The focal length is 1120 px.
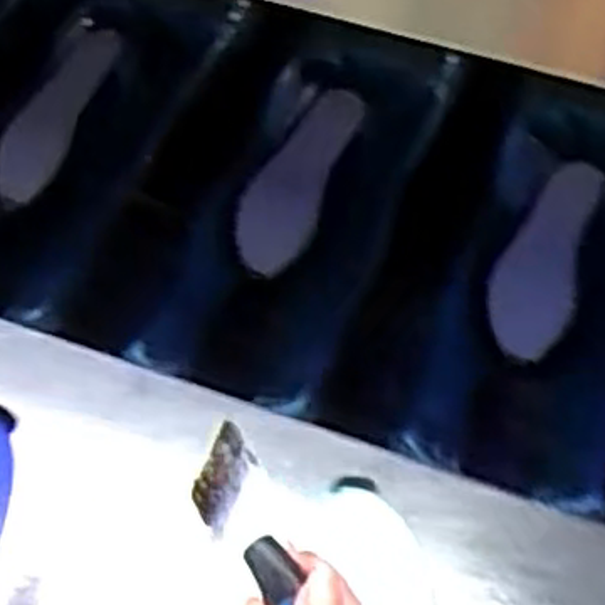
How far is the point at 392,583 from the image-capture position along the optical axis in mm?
610

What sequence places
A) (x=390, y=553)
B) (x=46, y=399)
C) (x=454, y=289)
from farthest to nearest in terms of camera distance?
1. (x=454, y=289)
2. (x=46, y=399)
3. (x=390, y=553)

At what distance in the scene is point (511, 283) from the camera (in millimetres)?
773

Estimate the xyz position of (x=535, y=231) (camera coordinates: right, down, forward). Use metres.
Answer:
(0.163, -0.050, 0.786)

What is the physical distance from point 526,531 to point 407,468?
7.6cm

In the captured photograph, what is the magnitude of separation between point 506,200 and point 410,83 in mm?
130

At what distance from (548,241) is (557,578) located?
0.819ft

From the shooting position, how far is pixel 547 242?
2.566ft

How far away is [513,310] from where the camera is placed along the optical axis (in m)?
0.765

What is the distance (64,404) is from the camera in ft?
2.251

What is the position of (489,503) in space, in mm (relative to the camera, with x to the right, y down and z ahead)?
(108, 115, 652)

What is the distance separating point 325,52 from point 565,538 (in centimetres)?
45.0

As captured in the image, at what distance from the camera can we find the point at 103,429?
26.66 inches

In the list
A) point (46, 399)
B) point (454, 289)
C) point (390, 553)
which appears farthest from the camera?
point (454, 289)

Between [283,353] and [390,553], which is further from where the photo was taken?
[283,353]

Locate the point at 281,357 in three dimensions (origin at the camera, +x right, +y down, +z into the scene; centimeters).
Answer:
(-1.6, 4.0, 82.9)

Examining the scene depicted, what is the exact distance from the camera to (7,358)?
70.8 centimetres

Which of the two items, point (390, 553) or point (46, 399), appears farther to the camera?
point (46, 399)

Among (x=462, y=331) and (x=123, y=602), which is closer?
(x=123, y=602)

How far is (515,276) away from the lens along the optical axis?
2.543 ft

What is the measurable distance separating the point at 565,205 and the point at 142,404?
32.9 centimetres

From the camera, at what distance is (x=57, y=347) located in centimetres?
71.0

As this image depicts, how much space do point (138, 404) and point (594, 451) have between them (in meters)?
0.337
